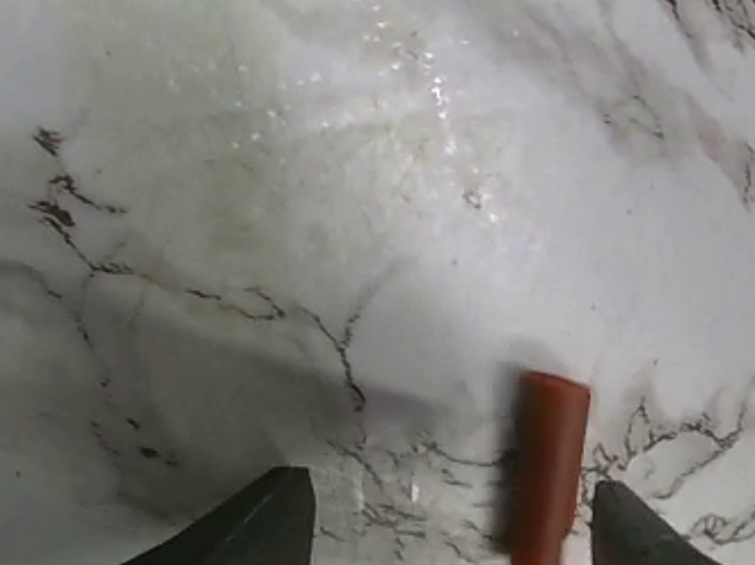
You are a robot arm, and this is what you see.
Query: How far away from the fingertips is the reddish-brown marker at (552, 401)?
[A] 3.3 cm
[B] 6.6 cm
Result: [A] 3.3 cm
